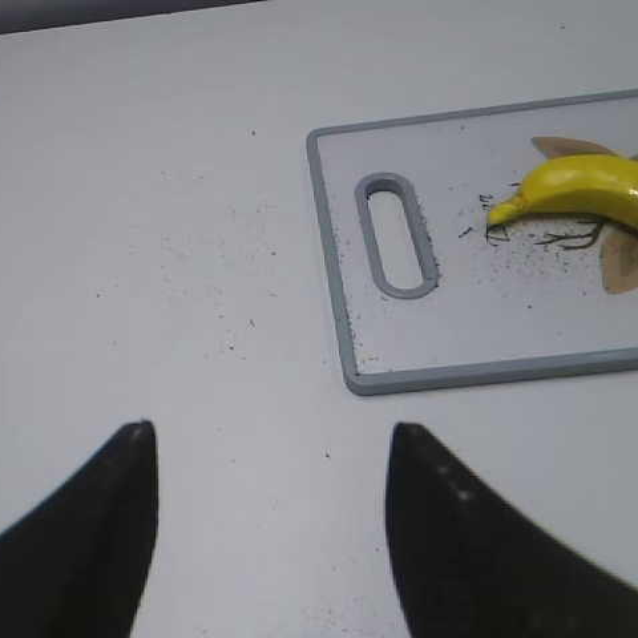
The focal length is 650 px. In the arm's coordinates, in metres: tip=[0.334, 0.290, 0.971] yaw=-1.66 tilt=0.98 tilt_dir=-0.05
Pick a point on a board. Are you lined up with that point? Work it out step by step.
Board: at (429, 334)
Going straight down, the gripper lands: below the picture
Error right in the picture ≈ 0.083 m
Error up in the picture ≈ 0.163 m
Picture right, in the arm's axes = (cos(yaw), sin(yaw)) = (cos(-1.66), sin(-1.66)) = (-0.089, -0.996)
Picture up, in the arm's axes = (-sin(yaw), cos(yaw)) = (0.996, -0.089)
Move = error right × picture right + error up × picture up = 0.083 × (-0.089, -0.996) + 0.163 × (0.996, -0.089) = (0.155, -0.097) m
Target = tip + move = (0.334, 0.290) + (0.155, -0.097) = (0.489, 0.193) m
Length of the move = √(0.155² + (-0.097)²) = 0.183 m
Lined up (within 0.02 m)? 0.183 ≥ 0.02, so no
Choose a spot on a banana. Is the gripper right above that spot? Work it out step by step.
Banana: at (609, 193)
Going straight down, the gripper lands: below the picture
Error right in the picture ≈ 0.196 m
Error up in the picture ≈ 0.243 m
Picture right, in the arm's axes = (cos(yaw), sin(yaw)) = (cos(-1.66), sin(-1.66)) = (-0.089, -0.996)
Picture up, in the arm's axes = (-sin(yaw), cos(yaw)) = (0.996, -0.089)
Move = error right × picture right + error up × picture up = 0.196 × (-0.089, -0.996) + 0.243 × (0.996, -0.089) = (0.225, -0.217) m
Target = tip + move = (0.334, 0.290) + (0.225, -0.217) = (0.559, 0.073) m
Length of the move = √(0.225² + (-0.217)²) = 0.313 m
Lined up (within 0.02 m)? 0.313 ≥ 0.02, so no
